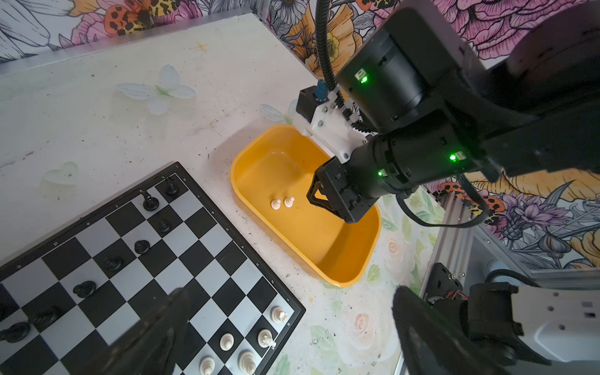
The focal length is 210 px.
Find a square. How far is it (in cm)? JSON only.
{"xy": [69, 255], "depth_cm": 24.1}
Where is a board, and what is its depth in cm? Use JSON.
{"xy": [201, 258], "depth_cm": 28.6}
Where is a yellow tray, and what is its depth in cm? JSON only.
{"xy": [330, 246], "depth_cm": 37.5}
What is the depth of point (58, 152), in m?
0.291
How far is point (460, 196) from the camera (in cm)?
56.7
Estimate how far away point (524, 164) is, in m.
0.122
